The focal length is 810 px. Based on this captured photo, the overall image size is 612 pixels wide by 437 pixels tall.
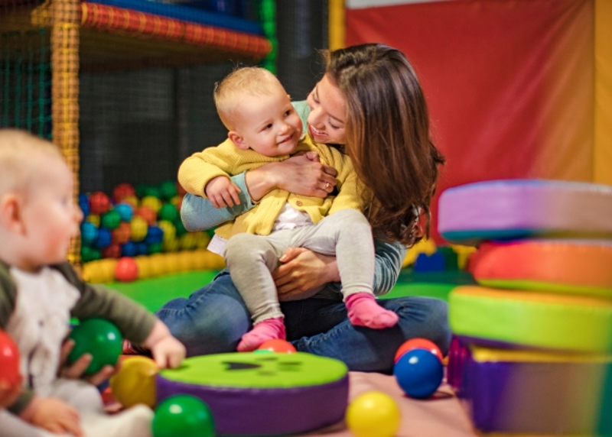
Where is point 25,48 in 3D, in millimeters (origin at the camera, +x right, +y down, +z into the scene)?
(-955, -580, 2748)

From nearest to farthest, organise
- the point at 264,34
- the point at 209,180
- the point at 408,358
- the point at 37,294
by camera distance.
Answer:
the point at 37,294 < the point at 408,358 < the point at 209,180 < the point at 264,34

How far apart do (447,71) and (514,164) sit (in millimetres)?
476

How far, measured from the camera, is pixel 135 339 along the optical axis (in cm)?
105

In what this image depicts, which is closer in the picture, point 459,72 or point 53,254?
point 53,254

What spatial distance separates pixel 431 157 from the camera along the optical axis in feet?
4.94

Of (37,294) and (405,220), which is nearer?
(37,294)

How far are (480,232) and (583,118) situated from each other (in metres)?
2.35

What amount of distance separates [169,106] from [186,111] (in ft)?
0.24

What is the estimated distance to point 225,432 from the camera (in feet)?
3.26

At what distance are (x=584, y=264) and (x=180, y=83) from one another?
2591 millimetres

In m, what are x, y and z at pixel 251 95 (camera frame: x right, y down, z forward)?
(-0.10, -0.23, 1.53)

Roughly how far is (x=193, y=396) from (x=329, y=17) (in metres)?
2.70

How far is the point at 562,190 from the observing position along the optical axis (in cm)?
99

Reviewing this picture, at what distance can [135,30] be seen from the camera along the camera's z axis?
2527 mm

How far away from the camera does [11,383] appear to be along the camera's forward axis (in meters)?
0.83

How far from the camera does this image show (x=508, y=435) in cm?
101

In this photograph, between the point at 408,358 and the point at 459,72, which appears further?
the point at 459,72

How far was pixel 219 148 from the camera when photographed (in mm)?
1620

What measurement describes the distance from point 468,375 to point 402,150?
1.67 feet

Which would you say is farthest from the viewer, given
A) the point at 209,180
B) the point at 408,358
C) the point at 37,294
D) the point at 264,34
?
the point at 264,34

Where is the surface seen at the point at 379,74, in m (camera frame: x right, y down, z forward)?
(0.13, -0.26, 1.44)

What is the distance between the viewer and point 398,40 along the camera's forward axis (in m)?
3.40
